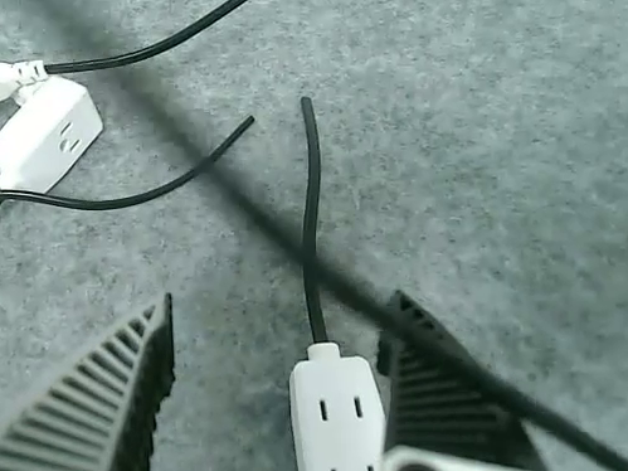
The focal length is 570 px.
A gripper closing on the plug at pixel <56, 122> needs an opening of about 3.4 centimetres.
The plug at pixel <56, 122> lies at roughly 24.1 centimetres from the camera.
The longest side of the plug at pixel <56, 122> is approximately 5.2 centimetres.
